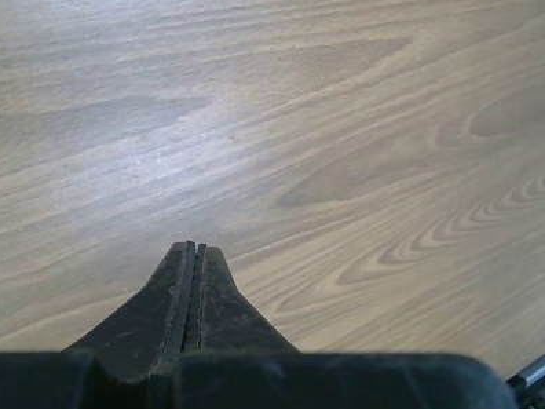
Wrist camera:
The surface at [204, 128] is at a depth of 0.251 metres.
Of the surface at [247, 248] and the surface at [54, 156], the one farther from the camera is the surface at [247, 248].
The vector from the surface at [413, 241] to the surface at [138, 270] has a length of 0.196 metres.
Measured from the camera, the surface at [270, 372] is 0.033 metres away.
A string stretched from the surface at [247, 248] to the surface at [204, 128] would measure 0.072 metres.
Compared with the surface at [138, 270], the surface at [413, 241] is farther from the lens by 0.118 metres.
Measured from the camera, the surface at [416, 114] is 0.334 metres away.
